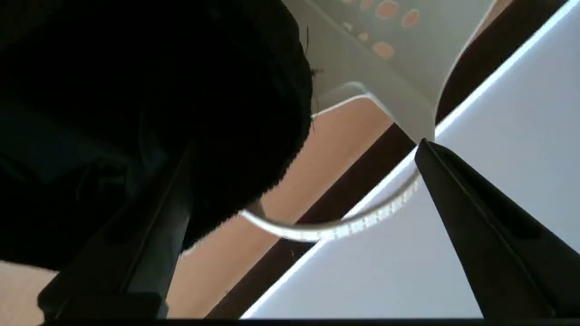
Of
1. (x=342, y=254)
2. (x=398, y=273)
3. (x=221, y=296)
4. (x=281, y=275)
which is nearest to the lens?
(x=398, y=273)

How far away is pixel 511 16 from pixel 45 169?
797mm

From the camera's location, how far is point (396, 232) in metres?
0.587

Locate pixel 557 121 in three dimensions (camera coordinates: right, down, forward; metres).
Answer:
(0.428, -0.064, 0.468)

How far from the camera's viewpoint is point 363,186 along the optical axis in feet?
2.255

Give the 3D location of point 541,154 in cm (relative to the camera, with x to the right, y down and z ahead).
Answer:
(39.8, -1.2, 46.5)

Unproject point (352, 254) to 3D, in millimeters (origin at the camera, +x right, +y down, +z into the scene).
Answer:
(136, 197, 638)

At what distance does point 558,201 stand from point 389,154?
1.007ft

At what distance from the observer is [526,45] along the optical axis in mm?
554

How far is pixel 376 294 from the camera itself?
55.9 cm

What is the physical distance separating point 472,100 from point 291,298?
23.17 inches

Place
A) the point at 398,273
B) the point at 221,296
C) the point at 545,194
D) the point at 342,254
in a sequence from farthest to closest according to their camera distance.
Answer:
the point at 221,296, the point at 342,254, the point at 398,273, the point at 545,194

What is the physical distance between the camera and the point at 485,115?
56.0 cm

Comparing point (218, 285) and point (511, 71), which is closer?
point (511, 71)

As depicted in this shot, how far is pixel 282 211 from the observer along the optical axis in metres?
0.752

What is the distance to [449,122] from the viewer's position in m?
0.606

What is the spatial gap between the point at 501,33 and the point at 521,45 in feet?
0.191

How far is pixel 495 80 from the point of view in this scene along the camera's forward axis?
0.574 metres

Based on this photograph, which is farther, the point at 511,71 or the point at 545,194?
the point at 511,71

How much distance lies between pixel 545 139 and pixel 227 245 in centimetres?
69.1

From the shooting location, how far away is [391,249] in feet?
1.894

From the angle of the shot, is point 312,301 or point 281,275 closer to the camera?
point 312,301

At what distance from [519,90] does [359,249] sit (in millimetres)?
426
